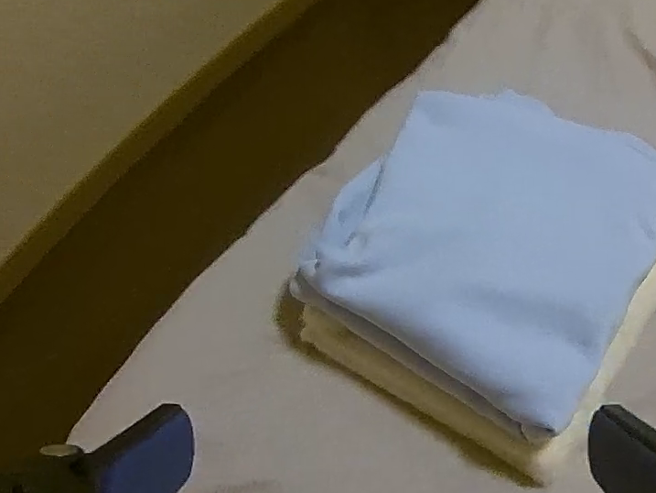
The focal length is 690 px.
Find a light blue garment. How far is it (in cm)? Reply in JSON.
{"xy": [498, 248], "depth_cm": 46.9}
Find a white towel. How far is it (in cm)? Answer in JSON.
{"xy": [539, 459], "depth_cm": 44.4}
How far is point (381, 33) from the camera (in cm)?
157.7
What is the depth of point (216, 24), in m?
1.395
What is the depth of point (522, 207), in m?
0.492
